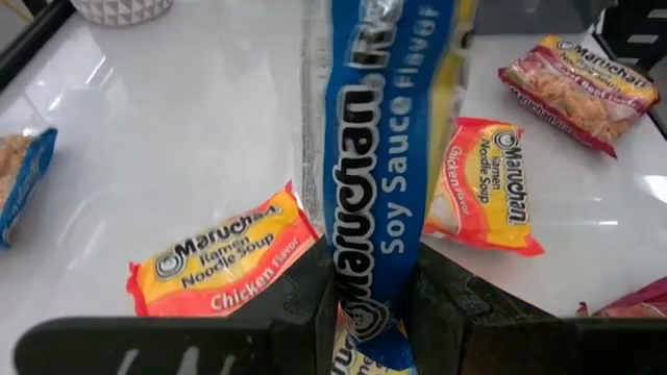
Query: Which one is less deep in the scene, the surface at (439, 357) or the surface at (296, 143)?
Result: Pretty sure it's the surface at (439, 357).
Query: Estimate depth: the surface at (299, 119).
Result: Its depth is about 14.2 inches.
Query: Which is at a greater distance from the camera, the surface at (437, 266) or the surface at (535, 220)?
Result: I think the surface at (535, 220).
Query: Going by depth from the camera, is the surface at (510, 127) the nearer one relative to the surface at (282, 265)?
Result: no
